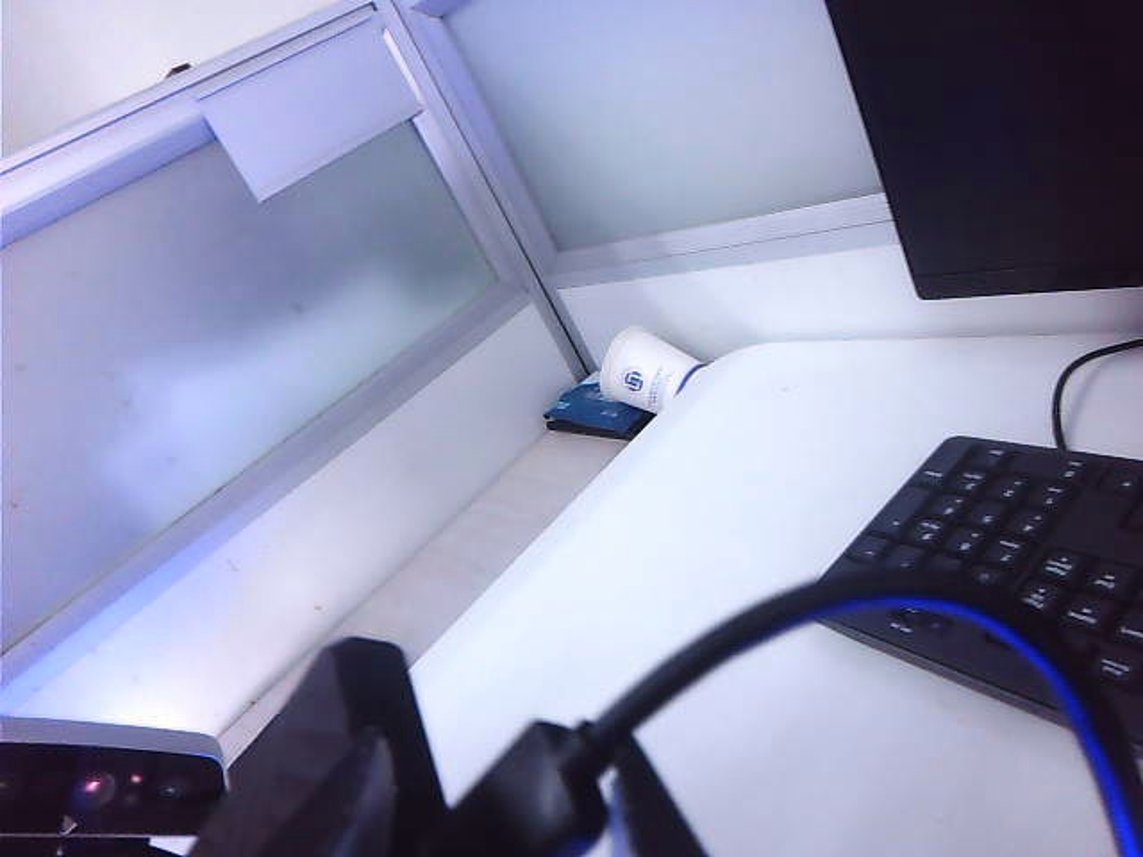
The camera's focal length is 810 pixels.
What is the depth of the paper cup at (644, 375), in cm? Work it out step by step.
Physical size ≈ 6.5 cm
Edges: (629, 404), (663, 342)
Apparent size = √((663 − 629)² + (404 − 342)²) = 71 px
Depth = focal length × physical size / apparent size = 810 × 6.5 / 71 = 74.2 cm
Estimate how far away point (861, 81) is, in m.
0.403
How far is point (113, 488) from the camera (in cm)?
63.3
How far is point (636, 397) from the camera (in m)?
0.734
